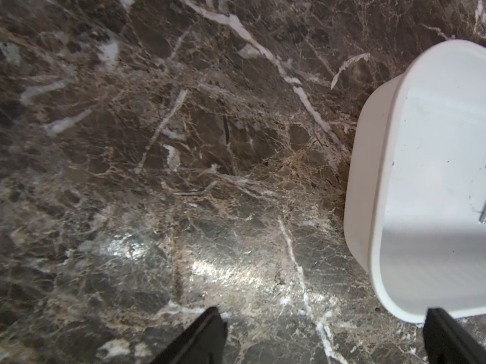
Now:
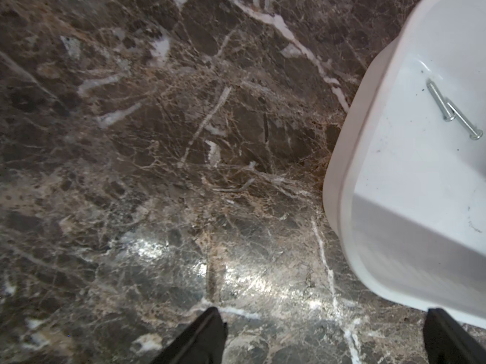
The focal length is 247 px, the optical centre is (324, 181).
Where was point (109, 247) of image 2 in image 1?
[67, 256]
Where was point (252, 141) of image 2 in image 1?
[212, 143]
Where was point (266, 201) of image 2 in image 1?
[230, 202]
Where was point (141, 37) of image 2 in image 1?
[86, 41]
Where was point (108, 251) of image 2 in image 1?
[66, 260]
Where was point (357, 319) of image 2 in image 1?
[329, 312]
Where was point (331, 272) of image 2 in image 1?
[300, 268]
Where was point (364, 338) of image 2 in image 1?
[336, 330]
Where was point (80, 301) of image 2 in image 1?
[39, 312]
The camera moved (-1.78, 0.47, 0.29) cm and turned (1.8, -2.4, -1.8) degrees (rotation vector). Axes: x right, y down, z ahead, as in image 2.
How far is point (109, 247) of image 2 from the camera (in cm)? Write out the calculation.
In image 1: (67, 256)
Lens distortion: small
Without the rotation = (67, 256) rotated by (-1.8, 2.4, 1.8) degrees = (83, 254)
Shift in x = 83 - 109 = -26 px
Pixels from centre = 83 - 324 = -241 px
Depth = (focal length · move right - pixels from centre · move ahead) / shift = (247 · (-1.78) - (-241) · 0.29) / (-26) = (-439.66 - (-69.89)) / (-26) = -369.77 / (-26) = 14.2 cm
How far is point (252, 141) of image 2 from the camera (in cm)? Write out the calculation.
In image 1: (212, 143)
Lens distortion: small
Without the rotation = (212, 143) rotated by (-1.8, 2.4, 1.8) degrees = (226, 148)
Shift in x = 226 - 252 = -26 px
Pixels from centre = 226 - 324 = -98 px
Depth = (focal length · move right - pixels from centre · move ahead) / shift = (247 · (-1.78) - (-98) · 0.29) / (-26) = (-439.66 - (-28.42)) / (-26) = -411.24 / (-26) = 15.8 cm
